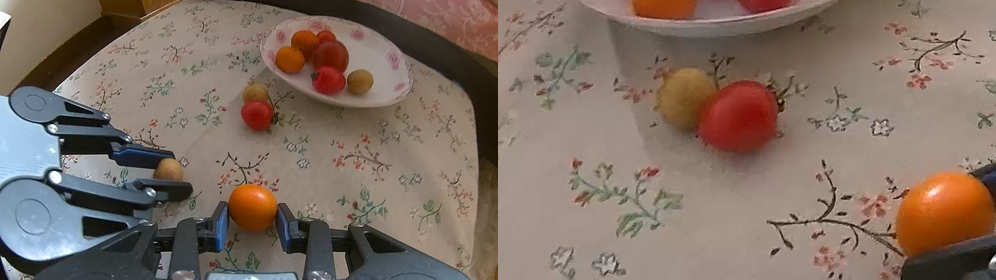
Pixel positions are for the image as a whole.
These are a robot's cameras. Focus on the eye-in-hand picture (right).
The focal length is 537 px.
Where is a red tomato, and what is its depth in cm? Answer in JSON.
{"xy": [740, 116], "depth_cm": 20.0}
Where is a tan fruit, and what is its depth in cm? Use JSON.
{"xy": [685, 98], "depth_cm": 20.9}
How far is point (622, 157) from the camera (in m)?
0.21
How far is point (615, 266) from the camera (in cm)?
18.7
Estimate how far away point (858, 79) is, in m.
0.23
